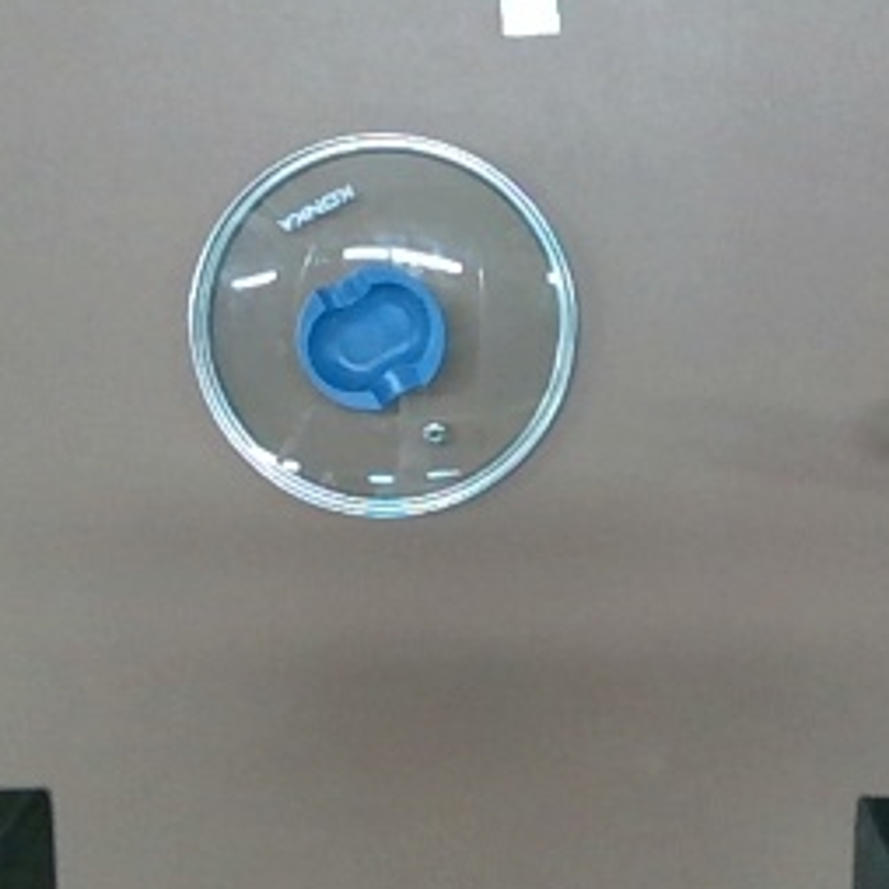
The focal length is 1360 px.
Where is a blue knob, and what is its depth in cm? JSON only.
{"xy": [369, 337], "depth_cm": 56.4}
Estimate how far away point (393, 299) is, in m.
0.563
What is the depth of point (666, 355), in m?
0.609
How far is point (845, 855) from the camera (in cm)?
62.7
